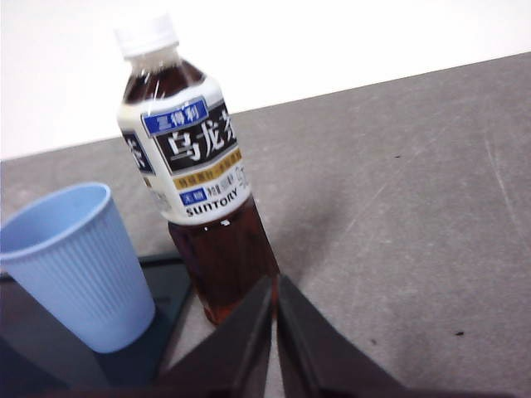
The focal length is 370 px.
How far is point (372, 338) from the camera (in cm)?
24.2
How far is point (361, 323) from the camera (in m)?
0.254
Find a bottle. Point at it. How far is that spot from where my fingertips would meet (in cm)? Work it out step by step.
Where the fingertips would meet: at (275, 287), depth ≈ 12.3 cm
Bottle: at (174, 118), depth ≈ 18.4 cm
Forward = object depth - fingertip depth = 18.4 - 12.3 = 6.1 cm
Right of the fingertips ≈ -4.9 cm
Down from the fingertips ≈ -6.9 cm
Total distance = √(forward² + right² + down²) = √(6.1² + (-4.9)² + (-6.9)²) = 10.4 cm
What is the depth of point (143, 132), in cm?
18.8
